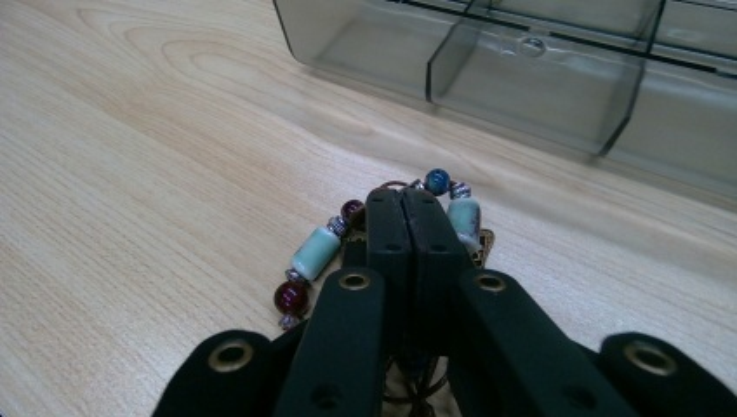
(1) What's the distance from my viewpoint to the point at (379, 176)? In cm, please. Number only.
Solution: 13.4
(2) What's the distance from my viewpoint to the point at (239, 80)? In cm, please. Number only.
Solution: 16.8
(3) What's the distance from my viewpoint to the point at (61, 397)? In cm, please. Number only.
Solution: 10.4
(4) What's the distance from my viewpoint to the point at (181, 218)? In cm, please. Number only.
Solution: 13.2
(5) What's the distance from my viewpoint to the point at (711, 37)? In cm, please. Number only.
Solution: 15.1
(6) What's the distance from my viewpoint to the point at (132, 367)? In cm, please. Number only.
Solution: 10.7
